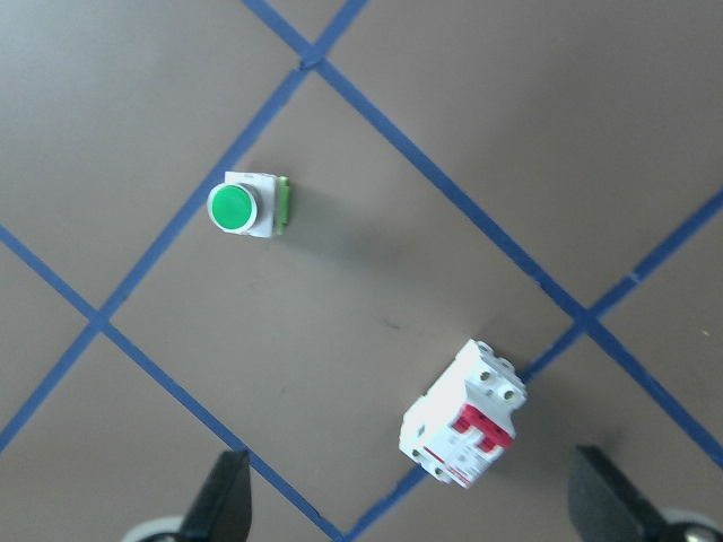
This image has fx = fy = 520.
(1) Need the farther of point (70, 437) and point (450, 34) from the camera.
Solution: Of point (70, 437) and point (450, 34), the camera is farther from point (70, 437).
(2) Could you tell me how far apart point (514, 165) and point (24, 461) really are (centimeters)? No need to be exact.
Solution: In the real scene, point (514, 165) and point (24, 461) are separated by 43 cm, point to point.
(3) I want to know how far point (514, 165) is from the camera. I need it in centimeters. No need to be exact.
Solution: In camera coordinates, point (514, 165) has a depth of 32 cm.
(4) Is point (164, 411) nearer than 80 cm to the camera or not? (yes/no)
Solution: yes
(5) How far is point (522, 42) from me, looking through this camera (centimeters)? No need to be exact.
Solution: From where the picture was taken, point (522, 42) is about 31 cm away.
